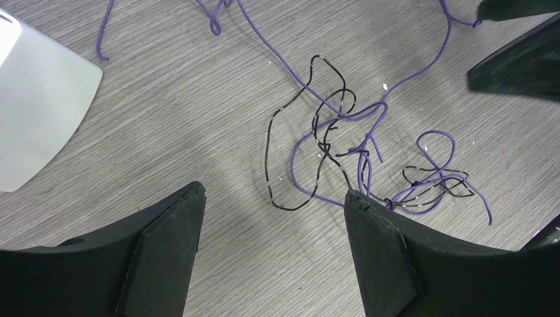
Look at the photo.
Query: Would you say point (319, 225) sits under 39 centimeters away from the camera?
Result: Yes.
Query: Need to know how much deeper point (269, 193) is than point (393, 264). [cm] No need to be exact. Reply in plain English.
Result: The gap is 12 centimeters.
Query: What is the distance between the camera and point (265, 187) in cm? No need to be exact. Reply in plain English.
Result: Estimated at 21 centimeters.
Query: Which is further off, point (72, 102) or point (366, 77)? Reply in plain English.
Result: Point (366, 77).
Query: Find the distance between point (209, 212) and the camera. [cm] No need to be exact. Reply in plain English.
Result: Somewhere near 20 centimeters.
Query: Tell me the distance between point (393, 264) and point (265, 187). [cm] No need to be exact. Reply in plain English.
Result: Somewhere around 13 centimeters.
